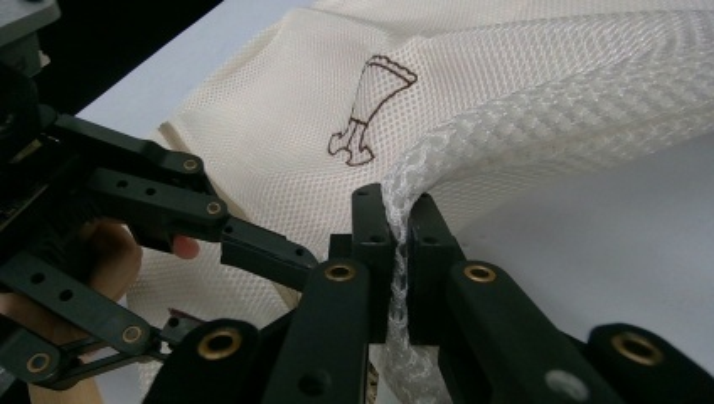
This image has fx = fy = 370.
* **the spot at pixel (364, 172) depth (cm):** 23.3
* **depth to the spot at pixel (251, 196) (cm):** 25.4
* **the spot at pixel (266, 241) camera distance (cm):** 14.5
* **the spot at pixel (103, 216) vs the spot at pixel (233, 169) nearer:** spot at pixel (103, 216)
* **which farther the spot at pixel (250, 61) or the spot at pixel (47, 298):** spot at pixel (250, 61)
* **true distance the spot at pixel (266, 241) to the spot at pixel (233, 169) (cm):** 15.4
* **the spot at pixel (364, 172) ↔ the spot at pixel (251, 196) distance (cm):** 8.2
